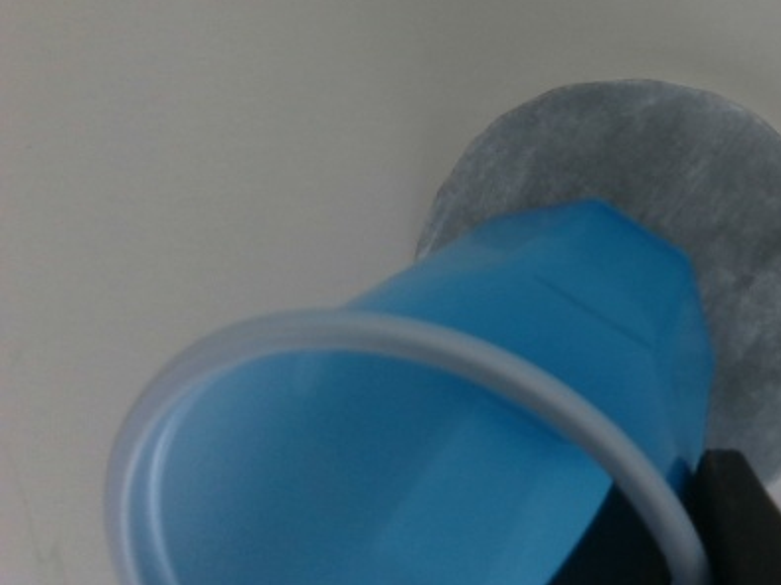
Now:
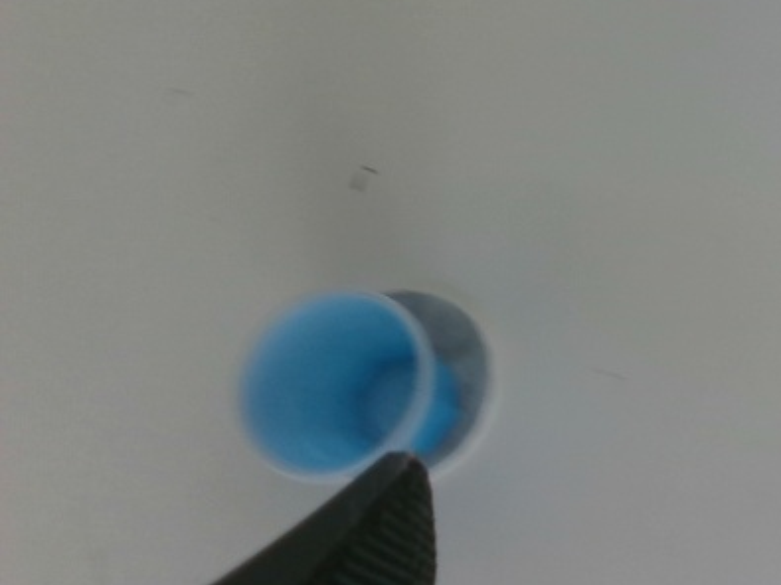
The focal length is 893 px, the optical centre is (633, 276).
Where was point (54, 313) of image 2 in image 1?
out of view
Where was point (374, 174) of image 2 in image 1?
out of view
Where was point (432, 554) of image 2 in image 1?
on the gripper
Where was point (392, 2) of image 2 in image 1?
out of view
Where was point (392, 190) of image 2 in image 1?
out of view
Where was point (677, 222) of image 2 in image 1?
out of view
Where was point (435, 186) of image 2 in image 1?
out of view
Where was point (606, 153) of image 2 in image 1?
out of view
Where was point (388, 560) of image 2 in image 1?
on the gripper
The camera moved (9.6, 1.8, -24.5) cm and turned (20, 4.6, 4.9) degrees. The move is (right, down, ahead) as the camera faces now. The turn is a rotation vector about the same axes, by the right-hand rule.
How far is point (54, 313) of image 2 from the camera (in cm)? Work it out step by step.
Match in image 1: out of view, so can't triangulate
Depth by eye ≈ 44.0 cm
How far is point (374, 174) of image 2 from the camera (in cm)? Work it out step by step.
Match in image 1: out of view, so can't triangulate
Depth by eye ≈ 43.2 cm
